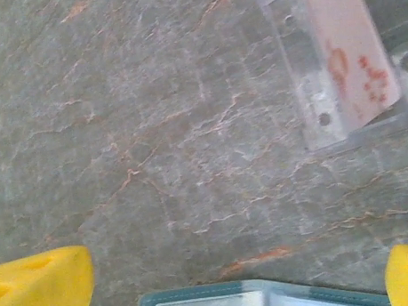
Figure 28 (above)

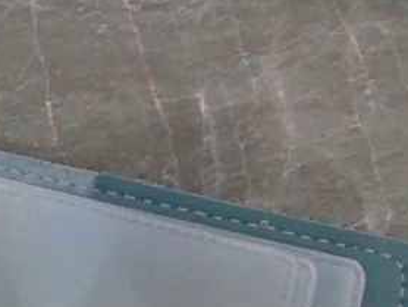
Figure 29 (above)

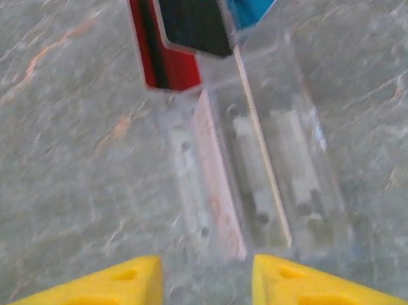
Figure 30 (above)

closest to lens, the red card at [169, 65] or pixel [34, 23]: the red card at [169, 65]
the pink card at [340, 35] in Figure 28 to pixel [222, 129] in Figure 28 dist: 10.6 centimeters
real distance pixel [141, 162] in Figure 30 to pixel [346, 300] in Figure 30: 22.1 centimeters
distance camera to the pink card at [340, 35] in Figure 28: 13.2 centimeters
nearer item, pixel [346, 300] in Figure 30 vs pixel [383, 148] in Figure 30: pixel [346, 300] in Figure 30
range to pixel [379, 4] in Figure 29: 10.4 centimeters
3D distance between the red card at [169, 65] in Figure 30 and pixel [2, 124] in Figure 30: 20.3 centimeters
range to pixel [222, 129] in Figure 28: 22.4 centimeters
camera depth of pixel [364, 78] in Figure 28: 12.1 centimeters
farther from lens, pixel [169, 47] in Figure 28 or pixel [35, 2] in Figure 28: pixel [35, 2] in Figure 28
